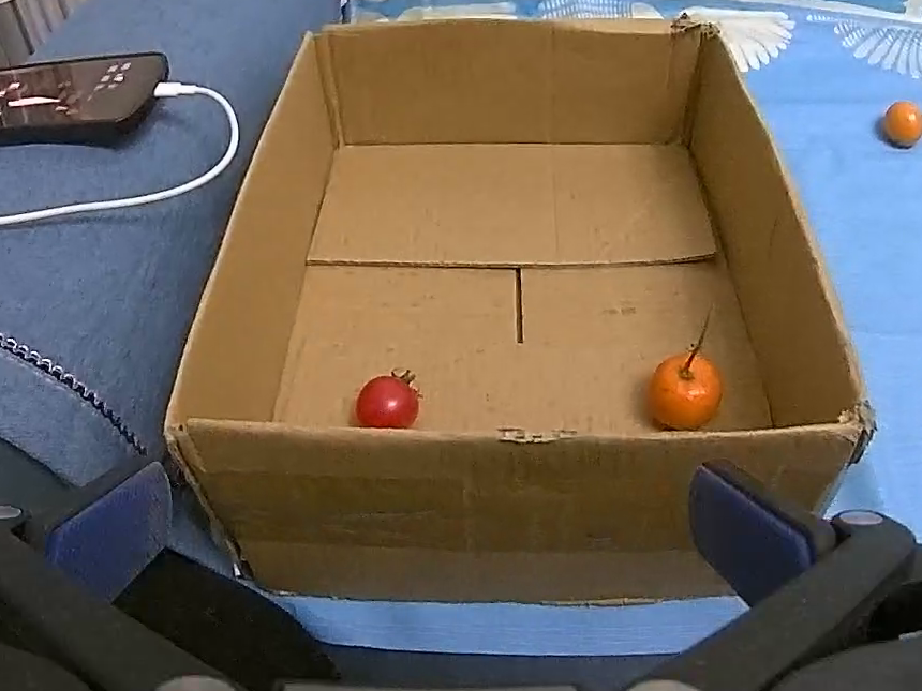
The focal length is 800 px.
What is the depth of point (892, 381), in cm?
42.5
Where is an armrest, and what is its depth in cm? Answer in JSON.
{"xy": [73, 264], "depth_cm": 34.3}
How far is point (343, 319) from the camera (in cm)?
46.9
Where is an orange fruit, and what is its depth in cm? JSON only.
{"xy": [685, 391], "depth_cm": 37.3}
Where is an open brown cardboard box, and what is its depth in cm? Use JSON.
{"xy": [522, 469], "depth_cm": 29.0}
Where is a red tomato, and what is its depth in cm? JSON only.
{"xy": [388, 402], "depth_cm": 39.0}
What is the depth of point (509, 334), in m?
0.454
